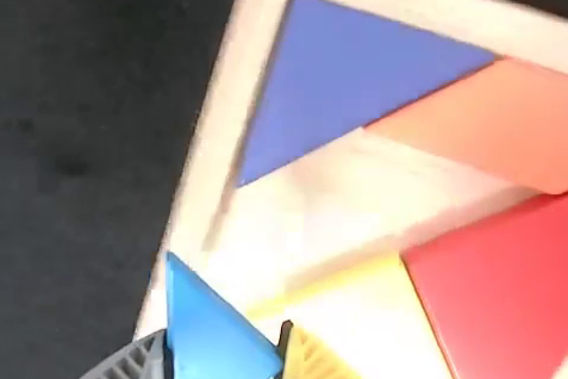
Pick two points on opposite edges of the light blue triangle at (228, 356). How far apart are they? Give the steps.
True span ≈ 2.3 cm
Endpoints: (173, 358), (278, 356)
Span in pixels = √((278 − 173)² + (358 − 356)²) = 105 px
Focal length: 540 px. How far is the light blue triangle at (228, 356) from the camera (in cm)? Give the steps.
Depth = focal length × true span ÷ span in pixels = 540 × 2.3 ÷ 105 = 11.8 cm
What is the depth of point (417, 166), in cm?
13.2
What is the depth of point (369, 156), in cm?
13.3
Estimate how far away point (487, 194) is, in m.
0.133
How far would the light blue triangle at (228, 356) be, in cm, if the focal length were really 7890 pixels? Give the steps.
Depth = focal length × true span ÷ span in pixels = 7890 × 2.3 ÷ 105 = 172.8 cm
